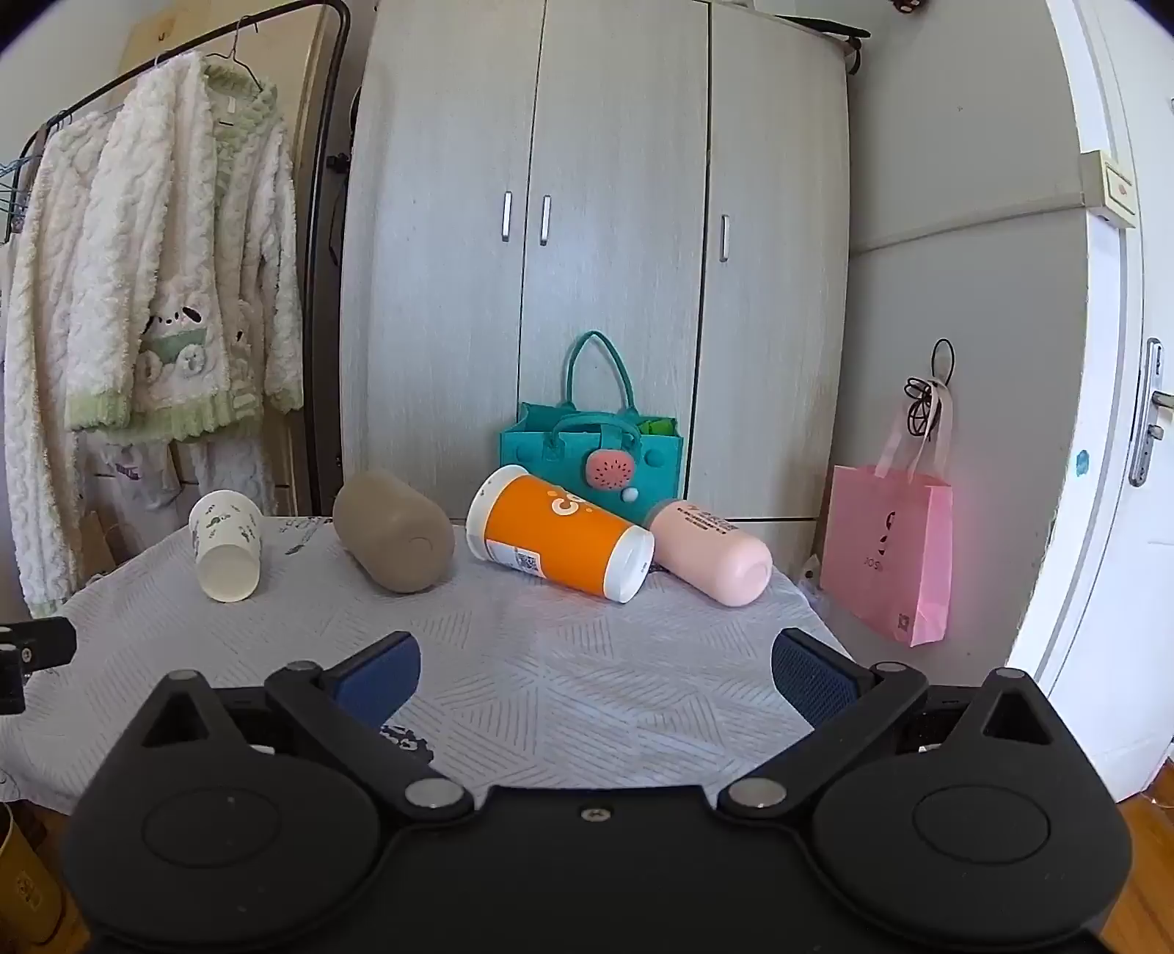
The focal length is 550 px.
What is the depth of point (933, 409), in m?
0.774
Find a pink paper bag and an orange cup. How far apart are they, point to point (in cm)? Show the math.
Pink paper bag: at (890, 521), depth ≈ 84.7 cm
Orange cup: at (527, 525), depth ≈ 42.3 cm
Offset in the image plane ≈ 56.4 cm
Depth offset = 84.7 − 42.3 = 42.4 cm
Distance = √(offset in the image plane² + depth offset²) = √(56.4² + 42.4²) = 70.6 cm
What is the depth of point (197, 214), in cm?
55.8
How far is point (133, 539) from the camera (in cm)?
110.4
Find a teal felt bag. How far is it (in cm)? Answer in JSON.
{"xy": [621, 461], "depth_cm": 86.4}
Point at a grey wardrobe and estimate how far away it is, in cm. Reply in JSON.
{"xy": [544, 153], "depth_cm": 88.2}
